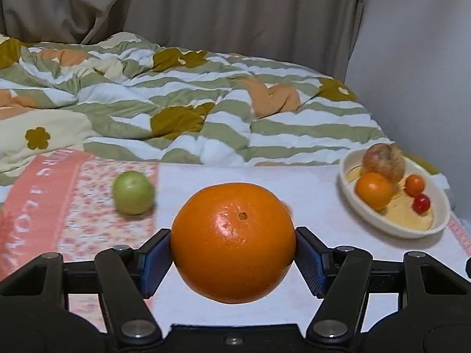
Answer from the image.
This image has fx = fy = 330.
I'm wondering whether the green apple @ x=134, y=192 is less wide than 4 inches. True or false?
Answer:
true
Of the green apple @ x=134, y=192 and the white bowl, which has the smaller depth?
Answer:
Should be the green apple.
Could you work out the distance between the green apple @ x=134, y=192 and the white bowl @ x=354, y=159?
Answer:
It's about 13.9 inches.
